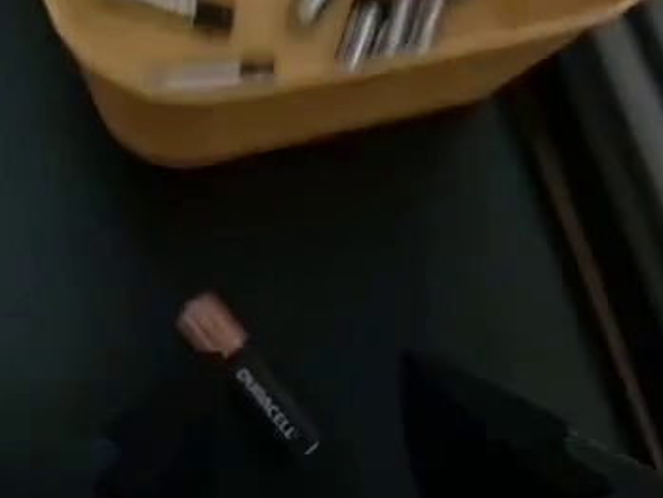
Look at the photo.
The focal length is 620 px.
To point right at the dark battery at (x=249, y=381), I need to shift 1.0 cm left and 3.6 cm down.
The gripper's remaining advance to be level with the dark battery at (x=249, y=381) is 5.8 cm.
